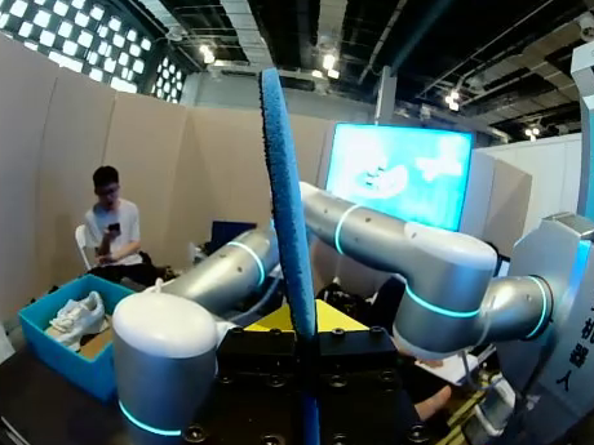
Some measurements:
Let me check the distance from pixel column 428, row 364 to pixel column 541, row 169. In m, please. 2.539 m.
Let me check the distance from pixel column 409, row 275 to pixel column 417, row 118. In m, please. 7.336 m.
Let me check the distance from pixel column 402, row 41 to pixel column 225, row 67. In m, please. 4.569 m.
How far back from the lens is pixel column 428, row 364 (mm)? 1086 mm.
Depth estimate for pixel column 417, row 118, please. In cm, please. 638.9 cm.
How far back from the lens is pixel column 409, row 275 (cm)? 35.0 cm.
